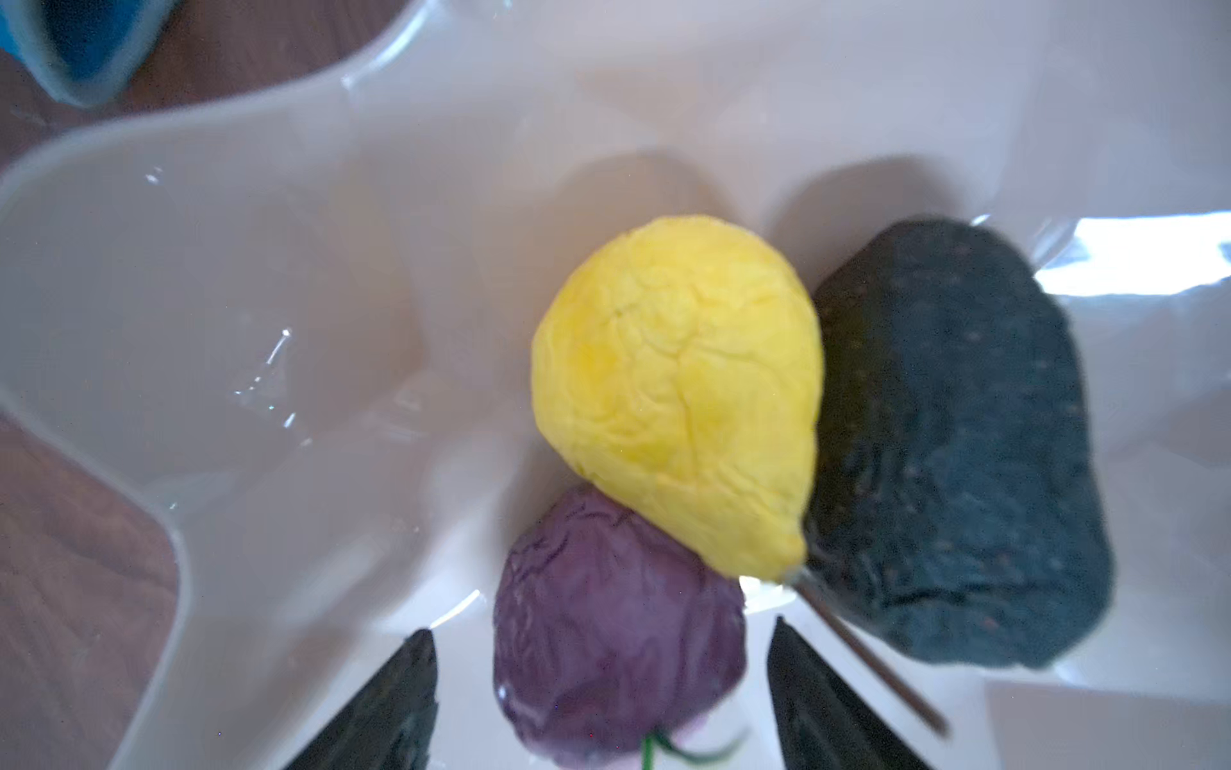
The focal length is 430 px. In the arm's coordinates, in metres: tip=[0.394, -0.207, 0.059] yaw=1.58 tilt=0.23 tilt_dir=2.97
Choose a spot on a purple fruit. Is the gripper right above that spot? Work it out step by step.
Purple fruit: at (616, 634)
Going straight down, the gripper lands at: (602, 647)
Error right in the image: about 0.002 m
Error up in the image: about 0.013 m
Image right, in the arm's axes = (cos(yaw), sin(yaw)) = (cos(1.58), sin(1.58)) = (-0.009, 1.000)
Image up, in the arm's axes = (-sin(yaw), cos(yaw)) = (-1.000, -0.009)
Move = error right * image right + error up * image up = 0.002 * (-0.009, 1.000) + 0.013 * (-1.000, -0.009) = (-0.013, 0.002) m
New position = tip + move = (0.394, -0.207) + (-0.013, 0.002) = (0.381, -0.205) m
Length of the move = sqrt((-0.013)^2 + 0.002^2) = 0.013 m
Lined up (within 0.02 m)? 0.013 < 0.02, so yes
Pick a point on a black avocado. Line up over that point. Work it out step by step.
Black avocado: at (953, 453)
Going straight down, the gripper lands at: (602, 647)
Error right in the image: about 0.058 m
Error up in the image: about 0.046 m
Image right, in the arm's axes = (cos(yaw), sin(yaw)) = (cos(1.58), sin(1.58)) = (-0.009, 1.000)
Image up, in the arm's axes = (-sin(yaw), cos(yaw)) = (-1.000, -0.009)
Move = error right * image right + error up * image up = 0.058 * (-0.009, 1.000) + 0.046 * (-1.000, -0.009) = (-0.047, 0.058) m
New position = tip + move = (0.394, -0.207) + (-0.047, 0.058) = (0.347, -0.149) m
Length of the move = sqrt((-0.047)^2 + 0.058^2) = 0.075 m
Lined up before moving (within 0.02 m)? 0.075 >= 0.02, so no
